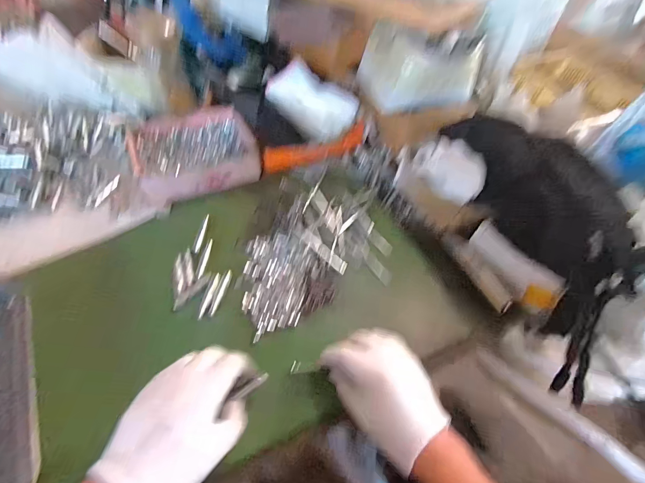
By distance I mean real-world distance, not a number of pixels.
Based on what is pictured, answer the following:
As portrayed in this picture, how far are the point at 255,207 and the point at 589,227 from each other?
41.3cm

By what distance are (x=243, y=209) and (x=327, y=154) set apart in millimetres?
180

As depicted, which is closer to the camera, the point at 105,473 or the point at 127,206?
the point at 105,473

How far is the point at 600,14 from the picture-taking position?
170.0 cm

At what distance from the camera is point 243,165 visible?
0.491 meters

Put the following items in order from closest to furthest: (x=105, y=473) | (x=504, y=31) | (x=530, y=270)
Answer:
1. (x=105, y=473)
2. (x=530, y=270)
3. (x=504, y=31)

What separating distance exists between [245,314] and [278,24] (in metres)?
0.490

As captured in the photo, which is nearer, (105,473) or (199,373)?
(105,473)

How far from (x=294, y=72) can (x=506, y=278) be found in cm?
46.8

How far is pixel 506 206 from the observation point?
0.419 meters

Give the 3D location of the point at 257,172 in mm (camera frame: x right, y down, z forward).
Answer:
(-105, -111, 512)

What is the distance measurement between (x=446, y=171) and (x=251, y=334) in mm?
328

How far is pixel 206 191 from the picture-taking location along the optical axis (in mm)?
482

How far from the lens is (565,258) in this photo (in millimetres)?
374

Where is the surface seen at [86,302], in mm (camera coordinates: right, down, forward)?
(-278, 72, 374)

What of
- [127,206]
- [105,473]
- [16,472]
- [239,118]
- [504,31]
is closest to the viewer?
[105,473]

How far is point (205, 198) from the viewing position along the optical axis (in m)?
0.481

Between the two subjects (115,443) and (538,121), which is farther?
(538,121)

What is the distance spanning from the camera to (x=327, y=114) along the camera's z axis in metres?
0.546

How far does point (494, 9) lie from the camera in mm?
1144

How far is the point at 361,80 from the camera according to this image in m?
0.533

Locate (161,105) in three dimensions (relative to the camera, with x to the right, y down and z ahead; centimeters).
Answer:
(-27.0, -22.7, 52.7)

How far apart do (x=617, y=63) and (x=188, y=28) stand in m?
1.969
